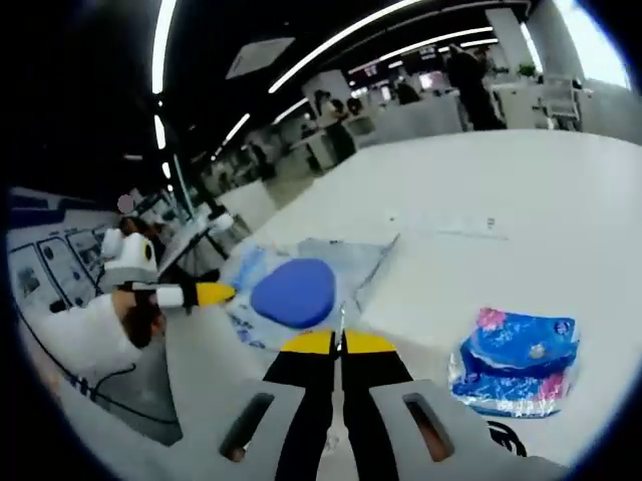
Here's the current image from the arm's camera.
At what distance from the camera does the point at column 311, row 347 appear (meters)? 0.08
So how far away from us is the point at column 365, row 227 in this picture (meters)? 0.44
Of the point at column 453, row 166 and the point at column 306, row 115, which one is farther from the camera? point at column 306, row 115
Does the point at column 382, row 99 lie beyond 2.2 m of the camera? Yes or no? Yes.
What's the camera depth reading for the point at column 353, row 119 (meters)? 2.52
Find the real distance, not the image one, between the point at column 365, row 227 and the point at column 382, row 99. Report lengths in meters. 3.45
